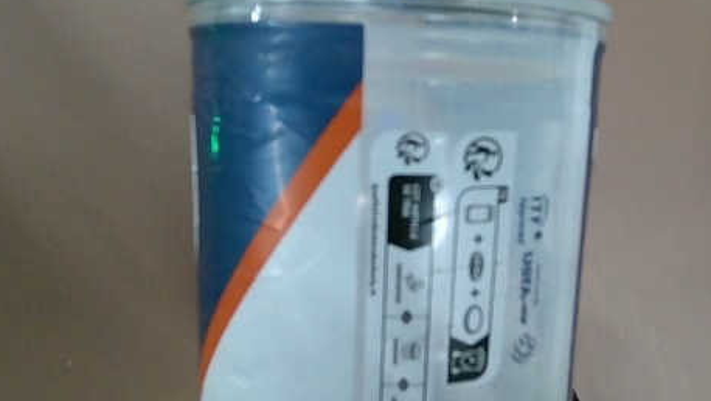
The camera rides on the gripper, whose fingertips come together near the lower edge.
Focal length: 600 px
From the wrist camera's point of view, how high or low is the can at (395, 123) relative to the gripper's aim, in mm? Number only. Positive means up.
+76
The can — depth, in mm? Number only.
86
